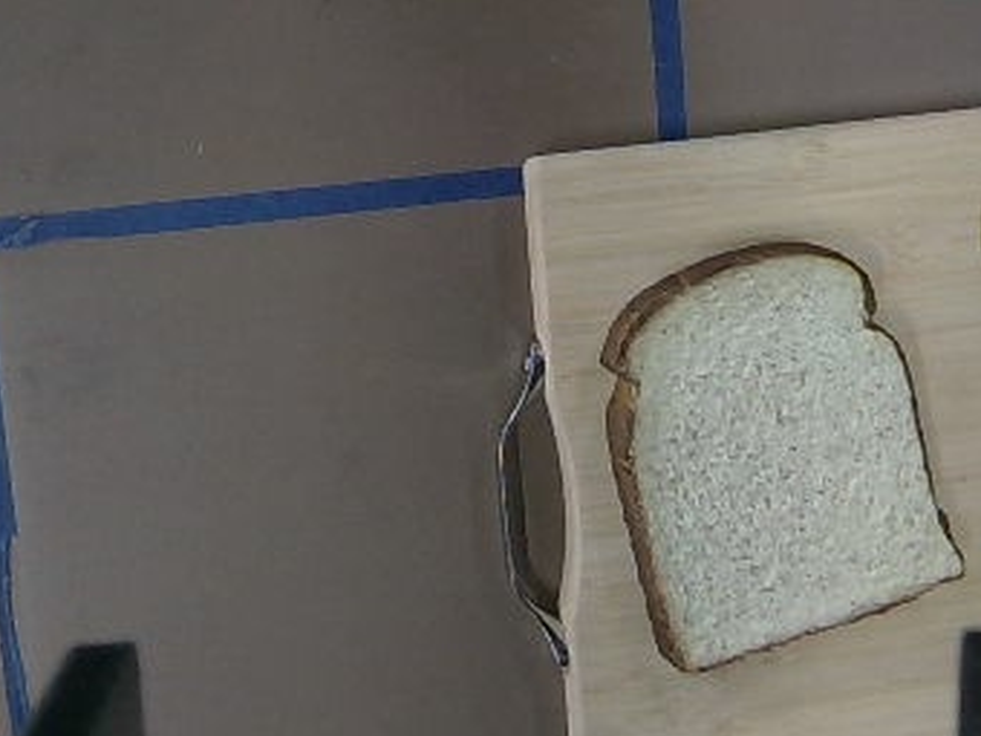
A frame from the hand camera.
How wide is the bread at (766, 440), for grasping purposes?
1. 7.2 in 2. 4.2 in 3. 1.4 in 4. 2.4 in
2
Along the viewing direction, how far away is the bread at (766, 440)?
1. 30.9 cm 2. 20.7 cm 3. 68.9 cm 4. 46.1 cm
4
